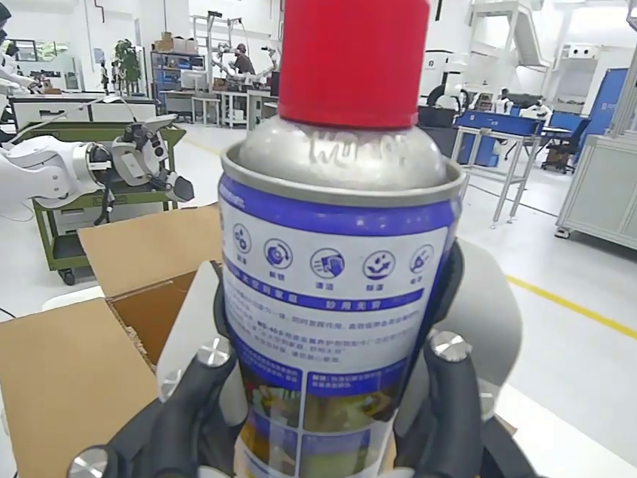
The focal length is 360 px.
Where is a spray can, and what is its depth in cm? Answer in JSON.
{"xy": [339, 203], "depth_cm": 7.0}
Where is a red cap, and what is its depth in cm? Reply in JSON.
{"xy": [353, 46], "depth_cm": 7.0}
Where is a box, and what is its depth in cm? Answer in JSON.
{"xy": [74, 368], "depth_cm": 33.1}
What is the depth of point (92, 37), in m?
5.583
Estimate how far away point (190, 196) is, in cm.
62.6
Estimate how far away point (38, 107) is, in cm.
153.8
